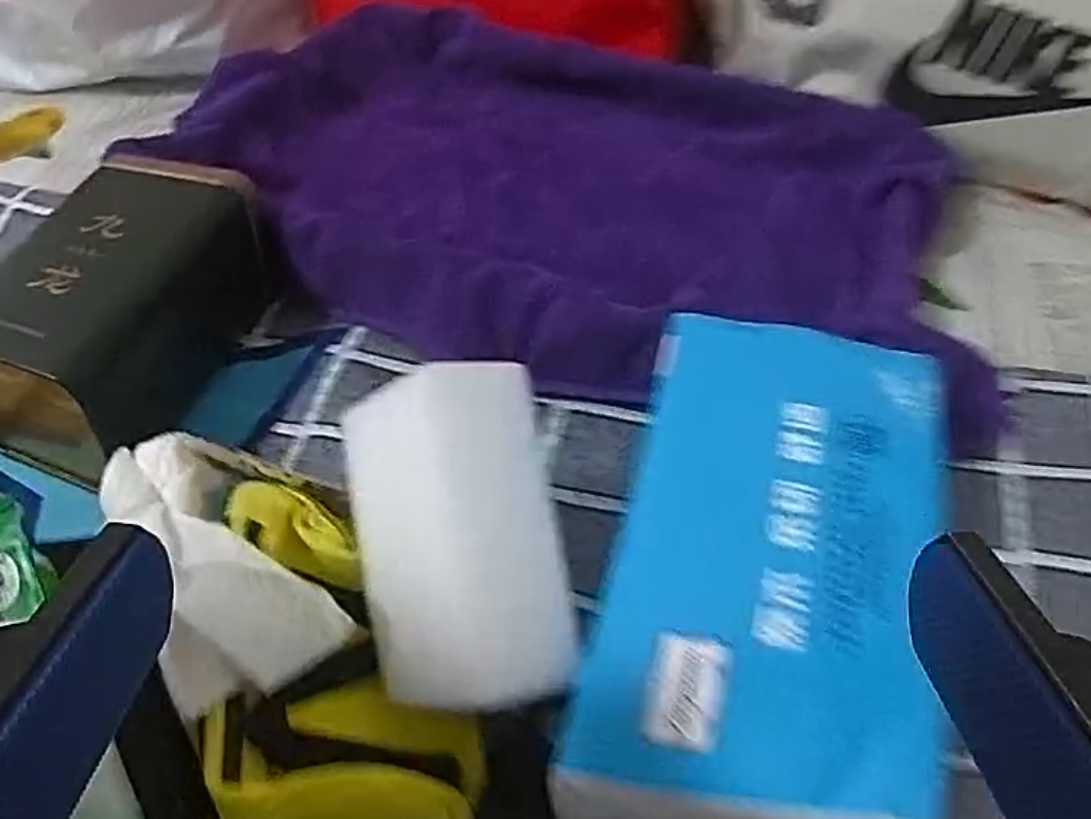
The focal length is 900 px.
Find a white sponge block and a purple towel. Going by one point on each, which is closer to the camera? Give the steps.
White sponge block: pixel (444, 462), depth ≈ 20.7 cm
Purple towel: pixel (476, 194), depth ≈ 42.4 cm
Depths: 20.7 < 42.4
Closer: white sponge block
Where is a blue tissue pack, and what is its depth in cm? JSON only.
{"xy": [757, 724], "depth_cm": 17.2}
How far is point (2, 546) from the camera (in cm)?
21.8
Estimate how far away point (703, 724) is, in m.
0.173
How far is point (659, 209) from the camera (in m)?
0.411
